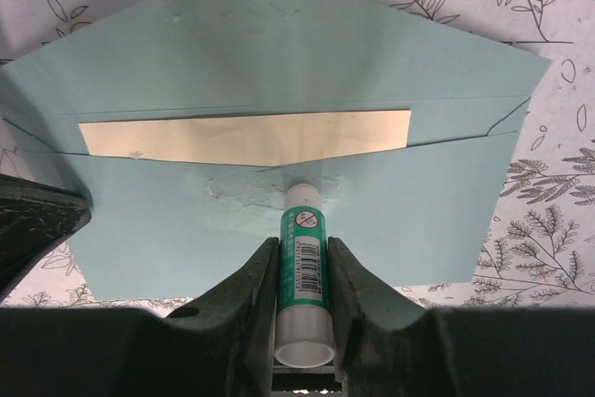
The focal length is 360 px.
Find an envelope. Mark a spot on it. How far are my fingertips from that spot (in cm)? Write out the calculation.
Where the fingertips would meet: pixel (303, 246), depth ≈ 14.9 cm
Envelope: pixel (182, 58), depth ≈ 13.6 cm
Ahead = object depth − fingertip depth = 13.6 − 14.9 = -1.3 cm
Right of the fingertips ≈ -4.7 cm
Down from the fingertips ≈ -7.3 cm
Total distance = √(ahead² + right² + down²) = √((-1.3)² + (-4.7)² + (-7.3)²) = 8.8 cm
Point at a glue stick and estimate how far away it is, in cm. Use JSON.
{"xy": [303, 318], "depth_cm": 11.3}
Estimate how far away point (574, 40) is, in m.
0.14
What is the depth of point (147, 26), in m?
0.13
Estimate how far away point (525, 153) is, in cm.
16.5
